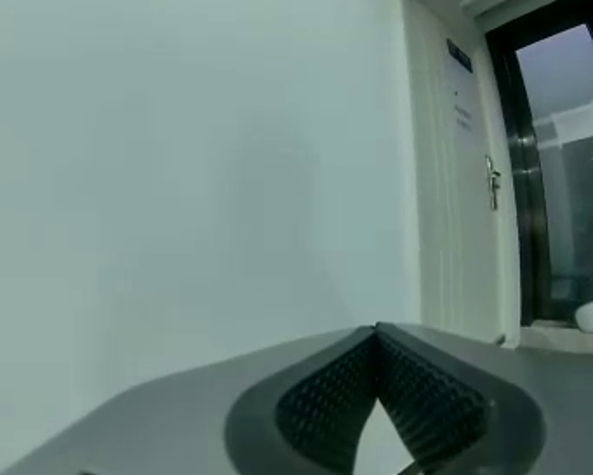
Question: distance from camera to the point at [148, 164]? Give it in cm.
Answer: 48.2 cm.

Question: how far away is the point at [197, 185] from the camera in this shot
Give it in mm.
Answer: 522 mm.

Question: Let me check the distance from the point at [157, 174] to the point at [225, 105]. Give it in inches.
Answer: 7.9 in.

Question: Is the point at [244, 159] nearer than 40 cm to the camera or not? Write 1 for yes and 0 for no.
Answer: 0

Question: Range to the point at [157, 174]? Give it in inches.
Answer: 19.3 in.

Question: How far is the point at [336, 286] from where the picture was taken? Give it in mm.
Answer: 667 mm.

